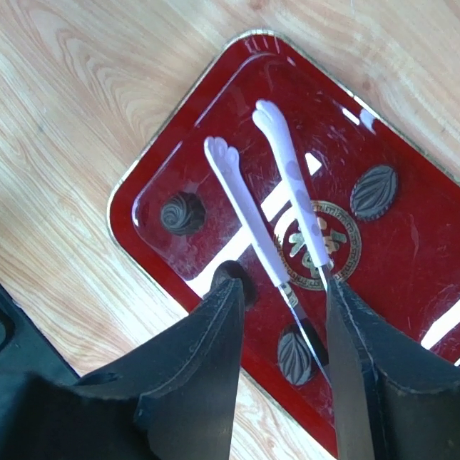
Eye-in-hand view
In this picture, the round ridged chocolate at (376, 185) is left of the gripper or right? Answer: Right for the round ridged chocolate at (376, 185).
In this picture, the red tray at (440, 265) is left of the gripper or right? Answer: Right for the red tray at (440, 265).
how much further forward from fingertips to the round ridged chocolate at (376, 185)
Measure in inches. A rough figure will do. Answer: Approximately 5 inches.
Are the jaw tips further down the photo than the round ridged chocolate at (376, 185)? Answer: Yep.
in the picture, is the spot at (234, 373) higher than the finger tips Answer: Nope.
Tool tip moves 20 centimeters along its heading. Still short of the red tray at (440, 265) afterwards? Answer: nope
